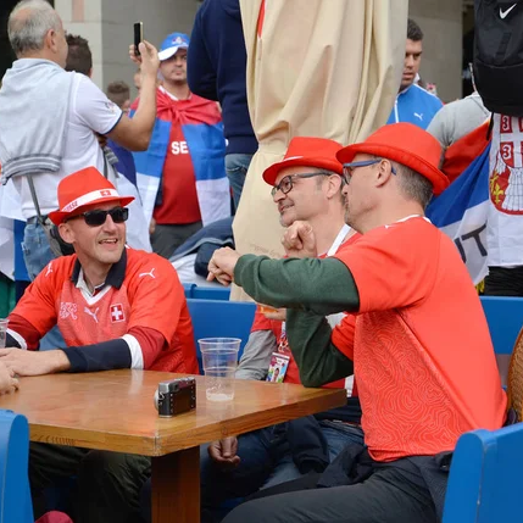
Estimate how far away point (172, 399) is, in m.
3.254
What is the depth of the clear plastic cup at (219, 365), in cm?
352.1
